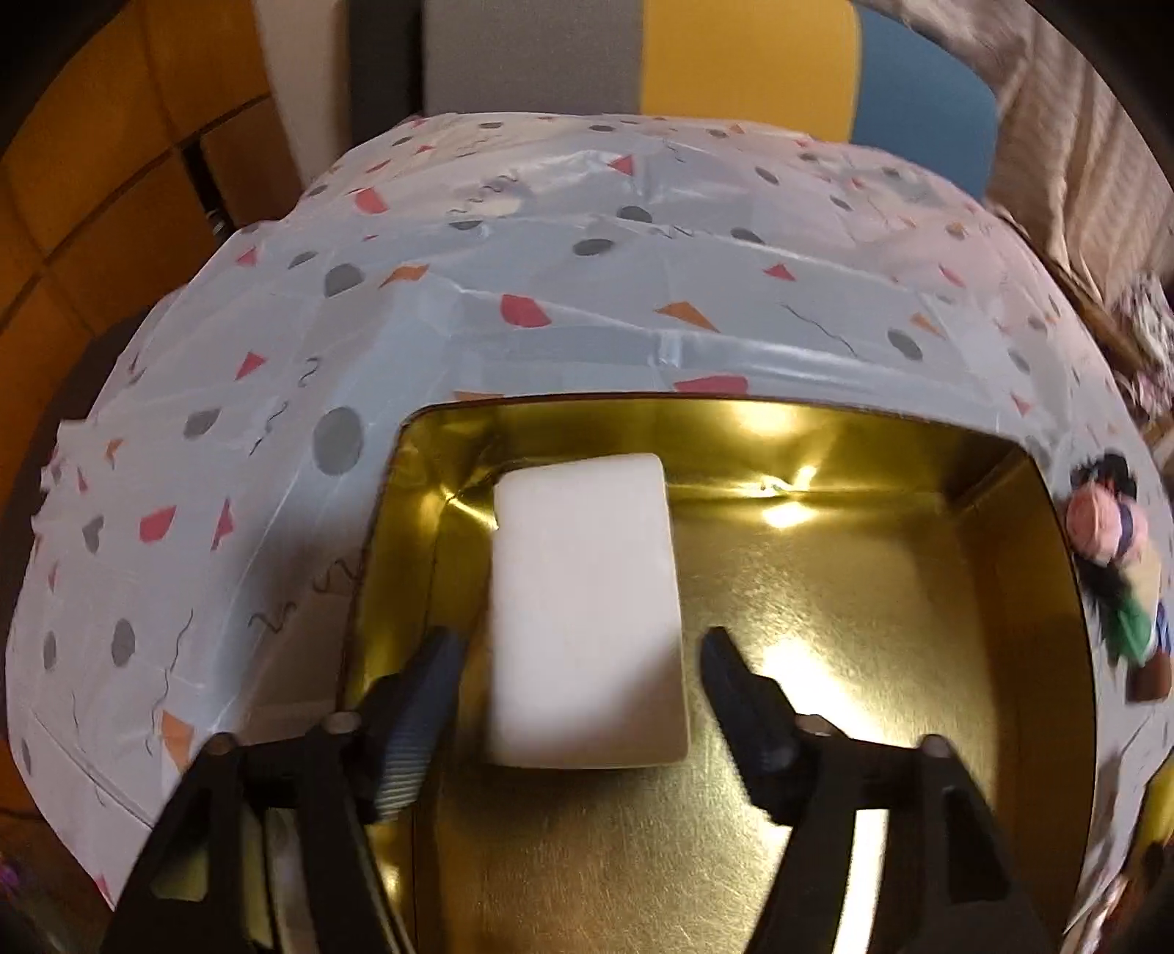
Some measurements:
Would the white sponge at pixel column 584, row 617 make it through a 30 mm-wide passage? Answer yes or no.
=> No.
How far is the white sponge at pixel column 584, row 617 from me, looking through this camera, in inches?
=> 4.9 in or so.
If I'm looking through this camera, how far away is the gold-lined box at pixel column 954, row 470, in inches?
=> About 6.2 in from the camera.
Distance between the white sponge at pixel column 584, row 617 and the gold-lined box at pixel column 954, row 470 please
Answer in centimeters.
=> It's about 18.7 cm.
